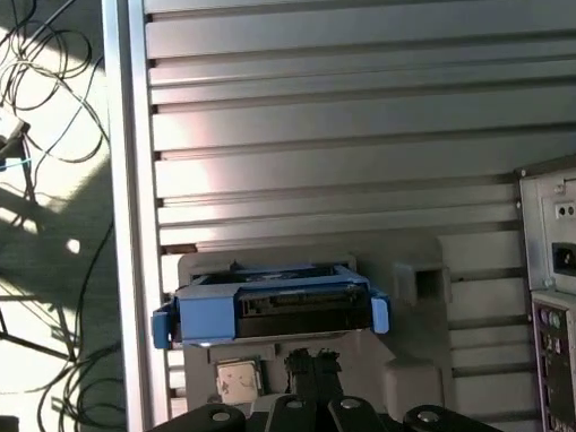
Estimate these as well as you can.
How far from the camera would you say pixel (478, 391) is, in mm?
around 376mm
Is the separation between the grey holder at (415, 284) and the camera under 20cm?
no
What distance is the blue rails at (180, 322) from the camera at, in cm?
around 21.8cm
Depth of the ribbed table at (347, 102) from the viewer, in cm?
around 37.7cm
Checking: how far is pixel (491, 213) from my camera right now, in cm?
around 37.9cm
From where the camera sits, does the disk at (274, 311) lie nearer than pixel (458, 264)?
yes
